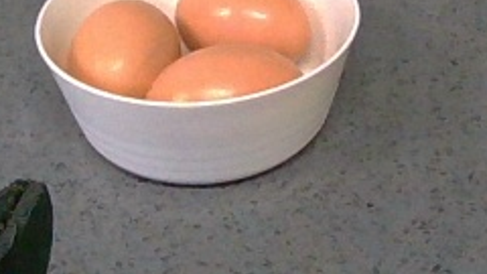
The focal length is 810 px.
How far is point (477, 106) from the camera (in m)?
0.329
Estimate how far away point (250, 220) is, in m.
0.274
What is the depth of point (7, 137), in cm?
31.1
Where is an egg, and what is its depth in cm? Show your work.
Pixel: (220, 72)
Edges: (155, 81), (291, 60)
Size in pixels = √((291 − 155)² + (81 − 60)²) = 138 px
Physical size ≈ 4.8 cm
Distance = focal length × physical size ÷ size in pixels = 810 × 4.8 ÷ 138 = 28.2 cm
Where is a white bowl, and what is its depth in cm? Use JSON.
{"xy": [205, 143], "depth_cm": 26.3}
